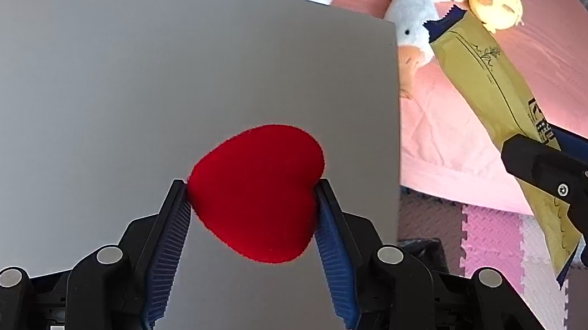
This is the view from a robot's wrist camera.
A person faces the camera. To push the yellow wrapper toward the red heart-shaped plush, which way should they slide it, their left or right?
Right
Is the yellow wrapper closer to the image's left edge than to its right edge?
No
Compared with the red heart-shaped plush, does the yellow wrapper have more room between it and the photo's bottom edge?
Yes
